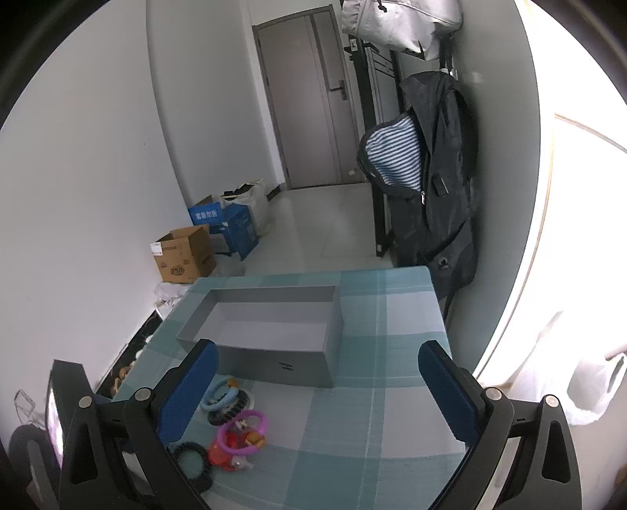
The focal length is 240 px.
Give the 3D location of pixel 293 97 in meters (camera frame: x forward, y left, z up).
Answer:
(1.916, 0.265, 1.717)

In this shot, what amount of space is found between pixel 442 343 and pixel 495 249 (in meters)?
0.201

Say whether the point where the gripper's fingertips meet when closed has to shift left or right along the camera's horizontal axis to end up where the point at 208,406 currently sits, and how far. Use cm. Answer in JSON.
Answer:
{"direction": "left", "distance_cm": 11.7}

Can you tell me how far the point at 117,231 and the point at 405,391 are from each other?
3.876 feet

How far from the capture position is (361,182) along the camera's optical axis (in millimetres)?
2329

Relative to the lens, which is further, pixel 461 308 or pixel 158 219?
pixel 158 219

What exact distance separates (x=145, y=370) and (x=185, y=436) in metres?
0.142

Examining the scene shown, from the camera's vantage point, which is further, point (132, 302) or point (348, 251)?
point (348, 251)

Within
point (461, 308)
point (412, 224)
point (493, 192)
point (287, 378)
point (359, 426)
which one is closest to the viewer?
point (359, 426)

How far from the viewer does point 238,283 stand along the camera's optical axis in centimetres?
42.3

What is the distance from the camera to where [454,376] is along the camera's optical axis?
0.237 ft

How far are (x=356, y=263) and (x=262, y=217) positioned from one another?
772 mm

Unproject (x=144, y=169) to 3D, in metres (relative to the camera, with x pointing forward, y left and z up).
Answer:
(0.887, 0.876, 0.510)

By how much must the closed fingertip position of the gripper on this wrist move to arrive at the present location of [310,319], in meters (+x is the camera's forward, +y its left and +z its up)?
(0.176, 0.013, -0.024)

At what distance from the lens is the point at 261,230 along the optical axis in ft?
5.183

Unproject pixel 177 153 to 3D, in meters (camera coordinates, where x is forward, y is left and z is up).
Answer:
(1.115, 0.841, 0.697)

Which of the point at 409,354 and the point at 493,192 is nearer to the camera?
the point at 409,354

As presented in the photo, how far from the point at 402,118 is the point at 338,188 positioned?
77.18 inches

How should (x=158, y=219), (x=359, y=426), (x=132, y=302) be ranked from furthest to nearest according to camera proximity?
(x=158, y=219) > (x=132, y=302) > (x=359, y=426)

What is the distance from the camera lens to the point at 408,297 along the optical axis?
31.6 centimetres

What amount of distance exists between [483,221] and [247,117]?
6.995 feet

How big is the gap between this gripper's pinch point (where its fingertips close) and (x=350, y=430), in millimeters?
124

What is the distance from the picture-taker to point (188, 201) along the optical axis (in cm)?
126.2

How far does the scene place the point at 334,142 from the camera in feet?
7.018

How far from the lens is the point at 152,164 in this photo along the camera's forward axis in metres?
0.927

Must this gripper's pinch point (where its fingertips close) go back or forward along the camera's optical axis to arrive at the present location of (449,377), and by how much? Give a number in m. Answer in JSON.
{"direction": "back", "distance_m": 0.056}

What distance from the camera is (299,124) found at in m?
2.090
